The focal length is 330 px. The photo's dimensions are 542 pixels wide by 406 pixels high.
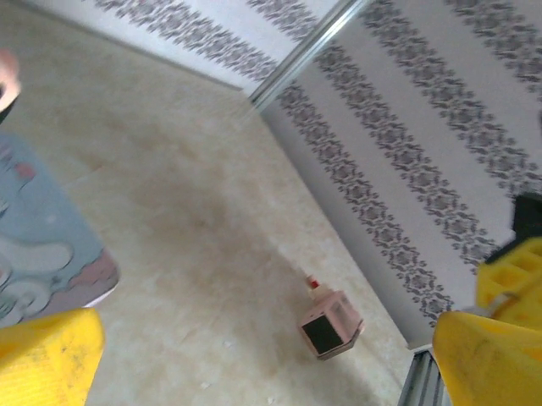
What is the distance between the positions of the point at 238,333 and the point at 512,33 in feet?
2.352

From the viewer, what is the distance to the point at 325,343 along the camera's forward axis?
1.392 feet

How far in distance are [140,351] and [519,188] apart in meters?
0.691

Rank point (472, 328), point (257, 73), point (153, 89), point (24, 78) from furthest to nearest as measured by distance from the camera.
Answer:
point (257, 73)
point (153, 89)
point (24, 78)
point (472, 328)

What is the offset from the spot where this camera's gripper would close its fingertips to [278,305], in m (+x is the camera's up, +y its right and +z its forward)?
(-0.102, 0.012, 0.350)

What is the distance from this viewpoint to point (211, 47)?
67.6 centimetres

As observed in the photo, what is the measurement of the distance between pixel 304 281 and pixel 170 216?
0.796ft

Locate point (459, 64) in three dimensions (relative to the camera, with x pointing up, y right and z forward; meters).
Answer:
(0.279, 0.386, 0.662)

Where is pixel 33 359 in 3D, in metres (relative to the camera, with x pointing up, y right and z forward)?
(-0.032, -0.047, 0.066)

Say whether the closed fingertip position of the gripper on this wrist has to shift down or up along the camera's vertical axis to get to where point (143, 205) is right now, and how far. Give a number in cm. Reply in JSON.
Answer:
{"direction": "up", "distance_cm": 3.2}

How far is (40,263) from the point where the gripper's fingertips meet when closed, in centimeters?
16.4

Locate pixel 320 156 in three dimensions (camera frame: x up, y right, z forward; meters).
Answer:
(0.116, 0.133, 0.833)

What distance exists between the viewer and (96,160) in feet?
1.197

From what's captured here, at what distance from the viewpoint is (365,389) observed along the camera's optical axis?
47.4cm

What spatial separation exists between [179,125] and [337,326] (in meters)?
0.378

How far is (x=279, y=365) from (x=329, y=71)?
682mm

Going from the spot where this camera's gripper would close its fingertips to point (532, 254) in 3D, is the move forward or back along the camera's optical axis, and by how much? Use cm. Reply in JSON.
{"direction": "forward", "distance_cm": 6.7}

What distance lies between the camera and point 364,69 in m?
0.766

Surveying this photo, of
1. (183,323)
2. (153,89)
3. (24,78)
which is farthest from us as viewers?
(153,89)

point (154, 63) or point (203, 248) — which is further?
point (154, 63)

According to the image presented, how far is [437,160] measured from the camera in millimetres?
691

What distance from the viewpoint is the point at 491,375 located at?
0.231 feet

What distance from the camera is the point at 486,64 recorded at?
63.7 centimetres

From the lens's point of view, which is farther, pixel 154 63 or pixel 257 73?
pixel 257 73

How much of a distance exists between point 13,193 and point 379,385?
0.531 metres

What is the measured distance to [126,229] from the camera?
340 mm
